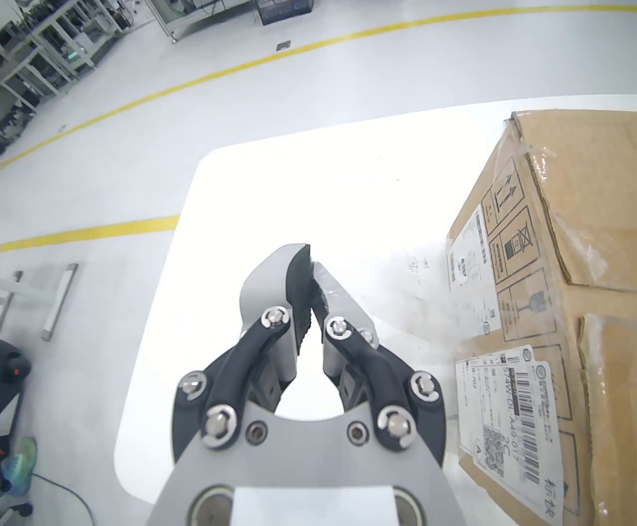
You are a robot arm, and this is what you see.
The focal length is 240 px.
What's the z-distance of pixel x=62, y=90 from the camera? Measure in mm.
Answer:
Depth: 3057 mm.
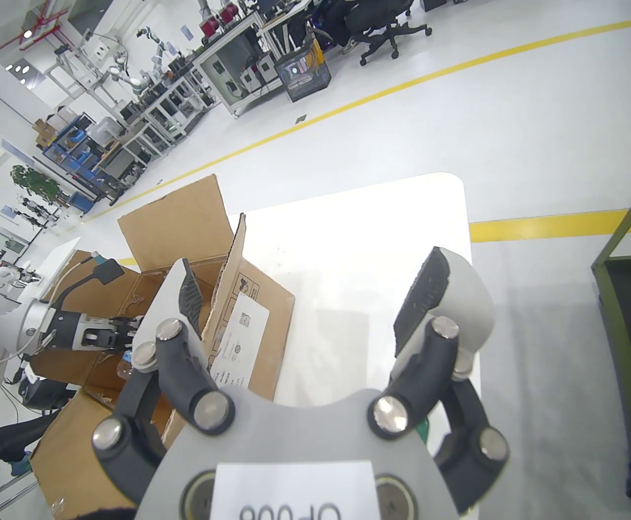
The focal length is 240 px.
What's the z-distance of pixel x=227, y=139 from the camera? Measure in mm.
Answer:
Depth: 3209 mm.
